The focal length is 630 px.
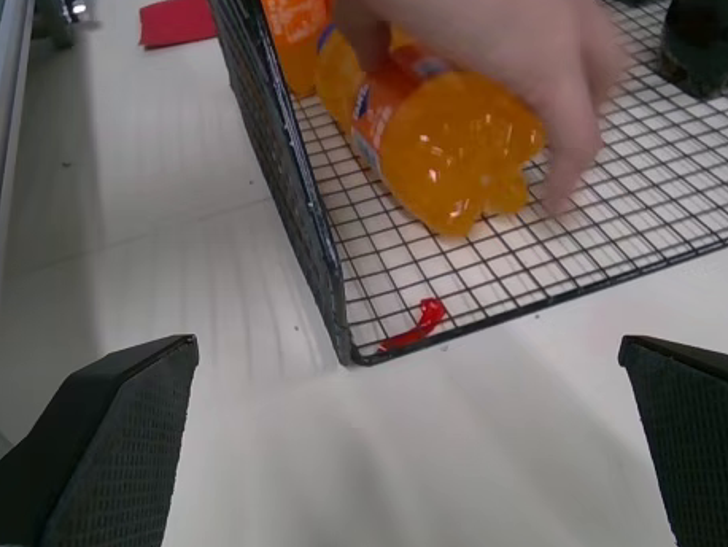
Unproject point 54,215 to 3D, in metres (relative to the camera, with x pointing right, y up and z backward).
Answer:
(-0.165, 0.031, -0.333)

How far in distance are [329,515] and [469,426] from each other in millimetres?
54

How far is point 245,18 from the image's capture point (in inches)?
6.68

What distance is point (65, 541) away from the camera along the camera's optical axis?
0.193 ft

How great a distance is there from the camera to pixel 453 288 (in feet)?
0.839

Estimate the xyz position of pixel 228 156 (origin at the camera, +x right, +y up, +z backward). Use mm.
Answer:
(-75, 64, -349)

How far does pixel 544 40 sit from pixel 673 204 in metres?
0.116

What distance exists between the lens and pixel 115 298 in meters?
0.280

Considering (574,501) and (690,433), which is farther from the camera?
(574,501)

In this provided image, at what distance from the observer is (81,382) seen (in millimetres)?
78

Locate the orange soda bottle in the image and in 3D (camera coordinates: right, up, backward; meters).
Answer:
(439, 132), at (0.029, 0.054, -0.247)

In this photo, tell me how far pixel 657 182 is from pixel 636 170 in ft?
0.036

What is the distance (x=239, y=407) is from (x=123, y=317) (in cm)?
8.0

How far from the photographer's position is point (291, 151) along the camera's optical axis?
0.554 feet

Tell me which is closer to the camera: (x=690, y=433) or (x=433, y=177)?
(x=690, y=433)

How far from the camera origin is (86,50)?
0.481 metres

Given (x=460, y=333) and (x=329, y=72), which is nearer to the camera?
(x=460, y=333)

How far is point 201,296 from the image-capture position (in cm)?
27.3
